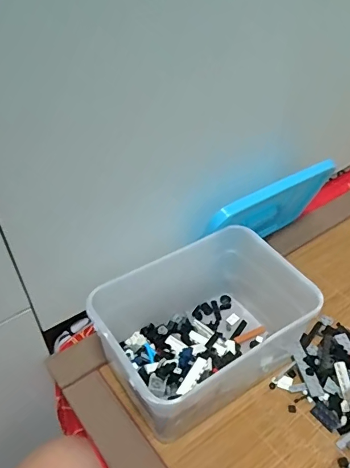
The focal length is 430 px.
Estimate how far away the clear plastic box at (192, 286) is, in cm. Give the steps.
Endpoints: (120, 379), (290, 263)
Real size ≈ 23.1 cm
Size in the image = √((290 − 120)² + (379 − 263)²) = 206 px
Distance = focal length × real size / size in the image = 430 × 23.1 / 206 = 48.2 cm
